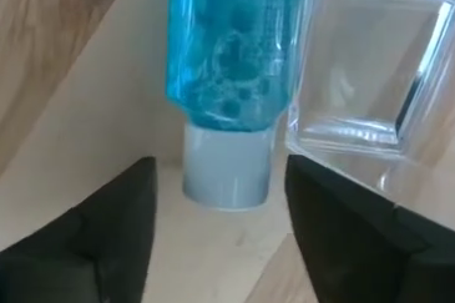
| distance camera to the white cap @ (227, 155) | 4 inches |
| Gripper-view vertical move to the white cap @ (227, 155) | up |
